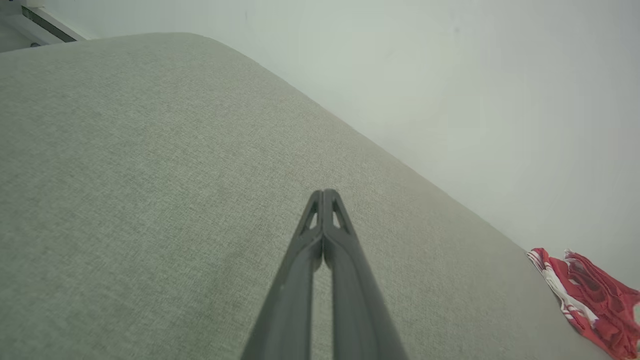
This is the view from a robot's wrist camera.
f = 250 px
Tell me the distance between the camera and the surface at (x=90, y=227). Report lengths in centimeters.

Approximately 14.4 cm.

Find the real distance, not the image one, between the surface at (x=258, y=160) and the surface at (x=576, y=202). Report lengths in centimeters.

86.7 cm or so.

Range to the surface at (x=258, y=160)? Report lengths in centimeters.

The depth is 25.2 cm.

